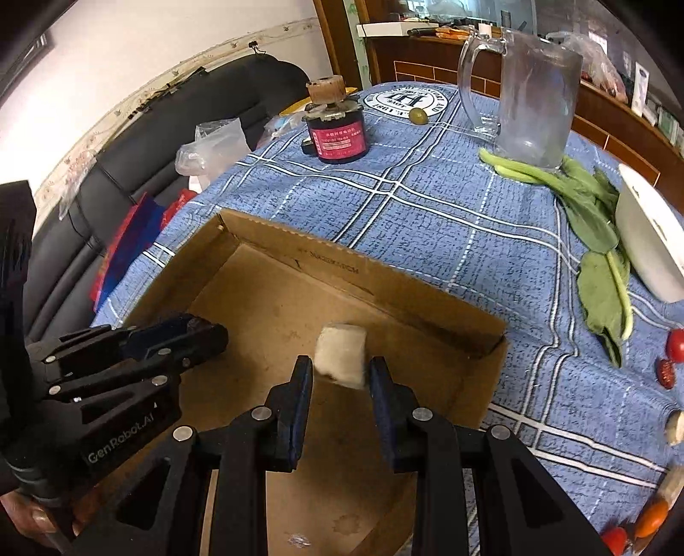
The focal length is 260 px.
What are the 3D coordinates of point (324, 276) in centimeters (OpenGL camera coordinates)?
(-0.8, 1.1, -15.8)

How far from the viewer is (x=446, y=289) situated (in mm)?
149

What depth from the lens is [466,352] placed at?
0.407 ft

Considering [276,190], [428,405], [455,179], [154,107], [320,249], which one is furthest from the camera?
[154,107]

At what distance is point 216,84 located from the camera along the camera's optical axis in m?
0.680

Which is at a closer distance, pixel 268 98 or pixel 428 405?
pixel 428 405

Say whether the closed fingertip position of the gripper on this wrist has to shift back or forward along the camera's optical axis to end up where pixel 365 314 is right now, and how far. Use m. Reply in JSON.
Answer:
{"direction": "forward", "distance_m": 0.021}

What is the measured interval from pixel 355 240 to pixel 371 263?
0.064 meters

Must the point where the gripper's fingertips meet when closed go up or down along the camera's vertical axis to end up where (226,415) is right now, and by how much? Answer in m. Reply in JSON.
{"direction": "down", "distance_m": 0.035}

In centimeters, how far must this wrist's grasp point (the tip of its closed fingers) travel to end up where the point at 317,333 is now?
2.9

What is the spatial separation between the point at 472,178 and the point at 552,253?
99 millimetres

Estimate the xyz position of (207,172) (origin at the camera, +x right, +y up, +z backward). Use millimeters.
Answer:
(-308, 290, -519)

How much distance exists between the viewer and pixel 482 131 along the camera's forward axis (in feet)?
0.645

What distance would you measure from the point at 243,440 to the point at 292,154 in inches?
11.19

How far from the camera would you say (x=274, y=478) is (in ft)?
0.364

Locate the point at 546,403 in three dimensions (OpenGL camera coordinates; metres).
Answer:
(0.116, -0.060, -0.102)

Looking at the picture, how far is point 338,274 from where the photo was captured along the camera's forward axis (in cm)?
14.6

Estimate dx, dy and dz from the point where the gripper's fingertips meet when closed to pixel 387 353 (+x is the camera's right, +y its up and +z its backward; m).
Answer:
(0.025, 0.005, -0.007)

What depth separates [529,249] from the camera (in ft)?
0.485

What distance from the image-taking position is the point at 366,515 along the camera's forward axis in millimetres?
95

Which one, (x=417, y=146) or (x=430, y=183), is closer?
(x=430, y=183)

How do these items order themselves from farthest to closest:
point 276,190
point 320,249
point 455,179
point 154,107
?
point 154,107 → point 276,190 → point 455,179 → point 320,249

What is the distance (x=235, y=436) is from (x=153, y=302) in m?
0.148

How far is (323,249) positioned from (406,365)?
7.5 cm

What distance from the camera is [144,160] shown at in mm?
655

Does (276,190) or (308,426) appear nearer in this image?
(308,426)

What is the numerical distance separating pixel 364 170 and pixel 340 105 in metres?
0.070
